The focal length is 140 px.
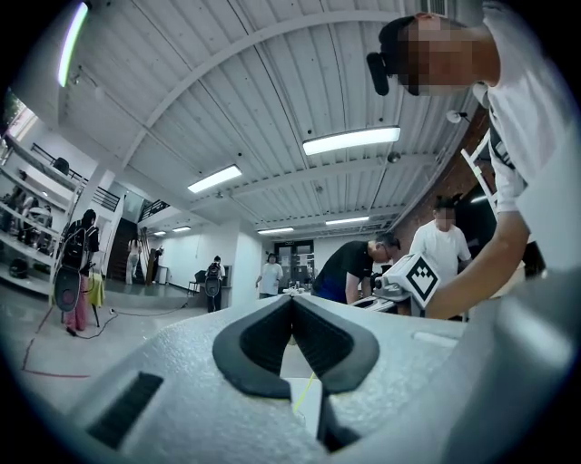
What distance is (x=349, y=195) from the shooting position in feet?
10.649

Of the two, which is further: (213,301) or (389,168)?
(213,301)

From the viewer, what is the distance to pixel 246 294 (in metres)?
4.018

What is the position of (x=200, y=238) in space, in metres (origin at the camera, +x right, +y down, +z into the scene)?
(-3.354, 0.294, 4.503)

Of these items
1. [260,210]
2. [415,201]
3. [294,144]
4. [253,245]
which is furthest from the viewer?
[253,245]

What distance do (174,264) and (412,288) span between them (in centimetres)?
686.3

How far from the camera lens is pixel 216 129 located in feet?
5.235

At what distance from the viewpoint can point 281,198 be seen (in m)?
3.473

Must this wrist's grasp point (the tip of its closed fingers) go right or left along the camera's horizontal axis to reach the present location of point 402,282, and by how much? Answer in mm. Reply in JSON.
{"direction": "right", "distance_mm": 154}

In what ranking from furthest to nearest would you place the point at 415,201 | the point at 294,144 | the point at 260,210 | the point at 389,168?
1. the point at 260,210
2. the point at 415,201
3. the point at 389,168
4. the point at 294,144

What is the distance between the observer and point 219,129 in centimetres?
160.0

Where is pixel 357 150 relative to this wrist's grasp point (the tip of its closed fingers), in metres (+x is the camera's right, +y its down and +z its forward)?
(1.106, -1.413, 1.888)

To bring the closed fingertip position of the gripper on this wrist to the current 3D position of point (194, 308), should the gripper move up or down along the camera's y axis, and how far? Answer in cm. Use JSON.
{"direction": "down", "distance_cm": 214.2}

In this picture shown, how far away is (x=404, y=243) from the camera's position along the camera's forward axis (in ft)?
11.562

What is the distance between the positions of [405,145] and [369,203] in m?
1.989

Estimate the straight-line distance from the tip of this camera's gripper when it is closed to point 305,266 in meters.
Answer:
4.642

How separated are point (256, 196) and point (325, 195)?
1.729 meters

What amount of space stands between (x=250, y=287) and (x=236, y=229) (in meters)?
1.952

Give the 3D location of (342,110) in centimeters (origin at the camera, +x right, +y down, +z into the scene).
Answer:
(67.0, -158.4, 138.2)

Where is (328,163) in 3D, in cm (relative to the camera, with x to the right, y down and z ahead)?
(67.3, -123.6, 231.5)

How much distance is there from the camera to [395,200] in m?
3.364

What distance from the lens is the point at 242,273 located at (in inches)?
158.47

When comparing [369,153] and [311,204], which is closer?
[369,153]

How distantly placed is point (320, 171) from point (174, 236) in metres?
6.433

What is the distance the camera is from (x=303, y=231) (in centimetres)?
465.0

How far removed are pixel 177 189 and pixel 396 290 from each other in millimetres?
4200
